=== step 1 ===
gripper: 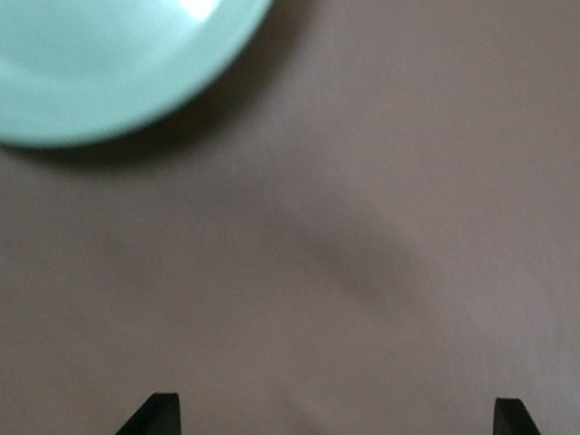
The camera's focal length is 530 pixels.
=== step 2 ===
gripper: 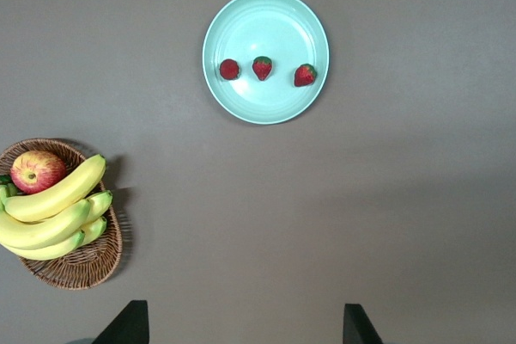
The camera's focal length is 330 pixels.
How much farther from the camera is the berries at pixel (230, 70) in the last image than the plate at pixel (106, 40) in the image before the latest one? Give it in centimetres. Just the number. 29.8
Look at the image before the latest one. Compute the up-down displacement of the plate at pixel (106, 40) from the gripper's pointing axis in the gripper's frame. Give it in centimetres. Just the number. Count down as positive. -13.4
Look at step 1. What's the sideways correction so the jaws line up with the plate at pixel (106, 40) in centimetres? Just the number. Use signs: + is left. 10.1
